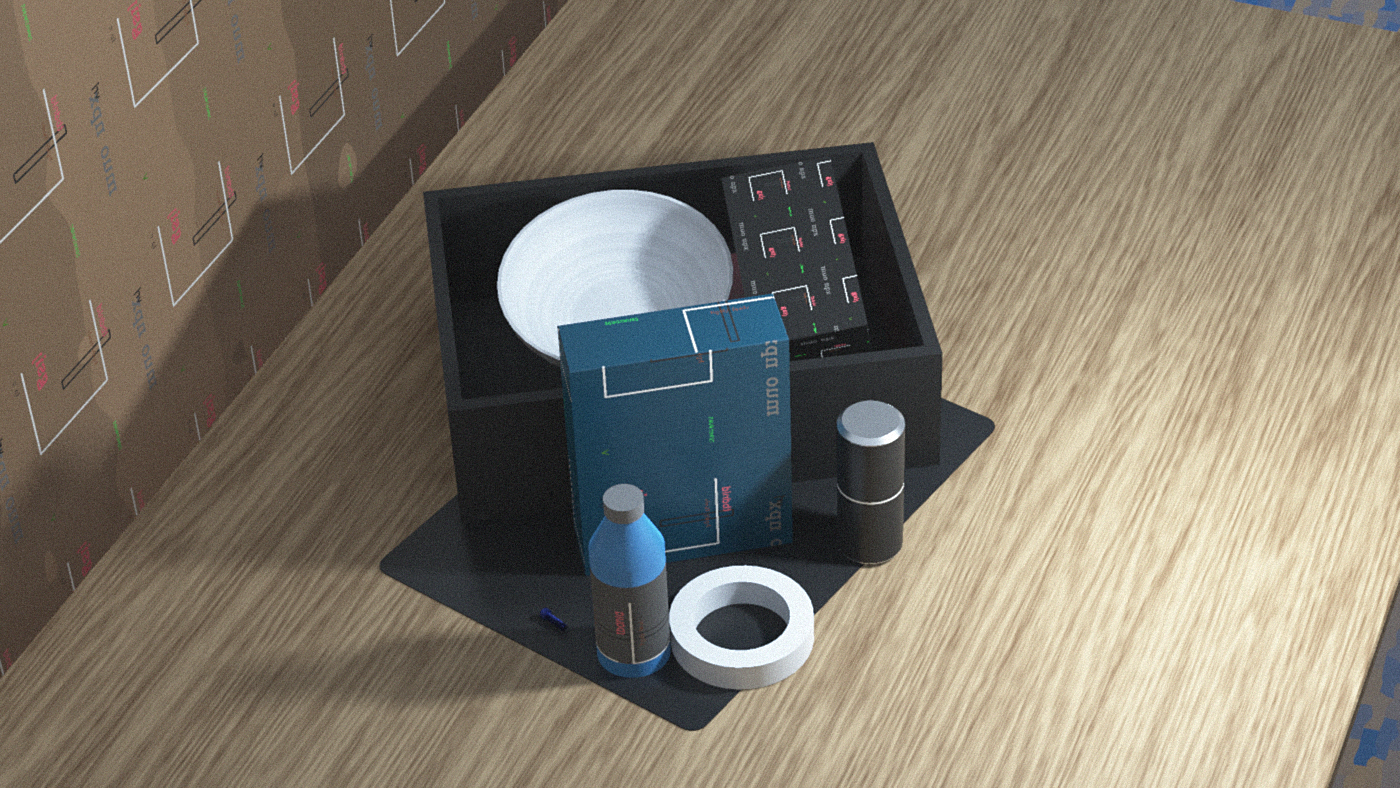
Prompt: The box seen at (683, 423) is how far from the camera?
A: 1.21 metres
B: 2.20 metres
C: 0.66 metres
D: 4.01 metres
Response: B

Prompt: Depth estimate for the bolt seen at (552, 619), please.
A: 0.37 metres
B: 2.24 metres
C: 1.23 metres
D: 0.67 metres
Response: B

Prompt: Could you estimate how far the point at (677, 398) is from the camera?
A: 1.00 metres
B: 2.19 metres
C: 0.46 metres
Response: B

